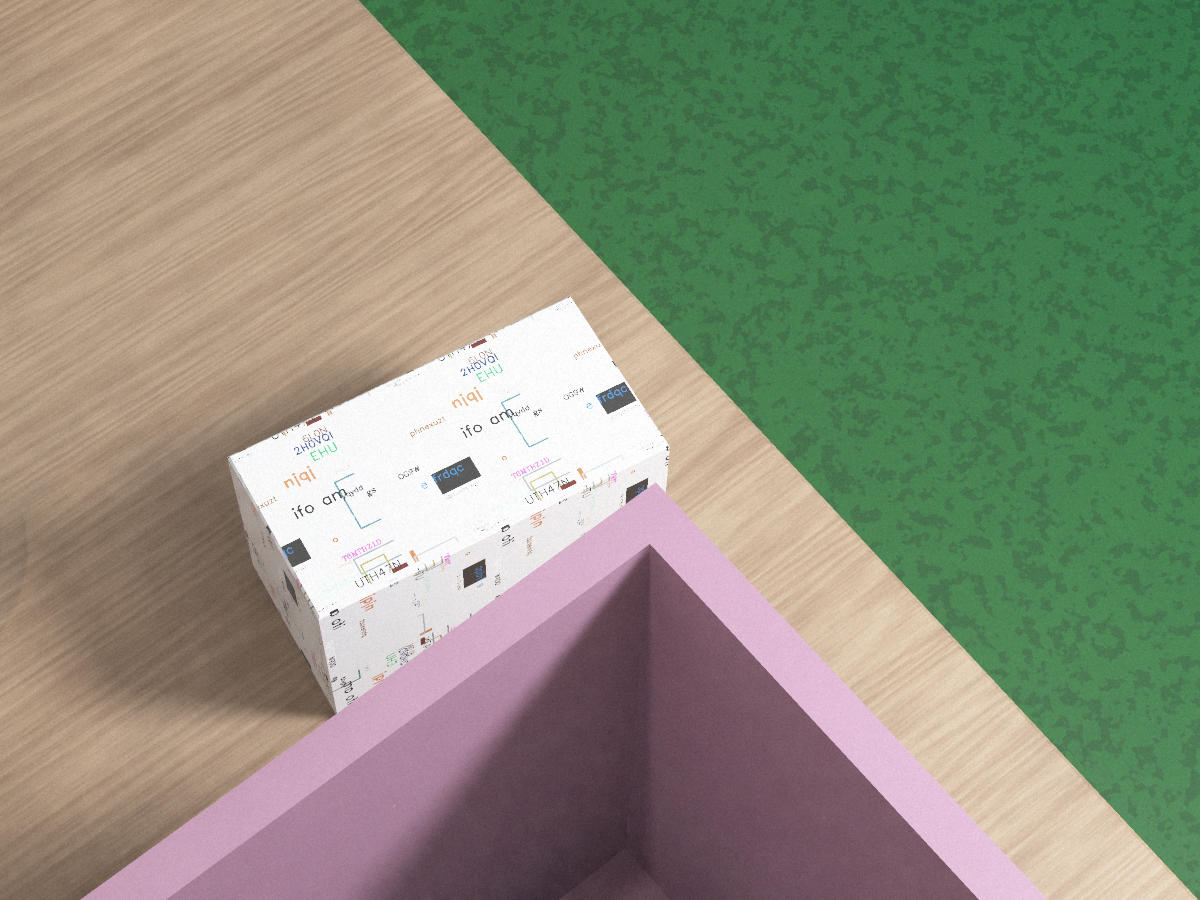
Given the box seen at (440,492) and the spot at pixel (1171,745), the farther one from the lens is the spot at pixel (1171,745).
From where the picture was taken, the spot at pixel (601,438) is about 0.762 m away.
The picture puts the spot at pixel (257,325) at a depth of 0.872 m.
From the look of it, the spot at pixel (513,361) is 0.775 m from the camera.
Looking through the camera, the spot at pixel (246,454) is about 0.757 m away.
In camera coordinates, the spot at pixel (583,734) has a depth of 0.660 m.
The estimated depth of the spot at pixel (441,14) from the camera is 1.801 m.
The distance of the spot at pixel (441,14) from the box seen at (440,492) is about 1.104 m.
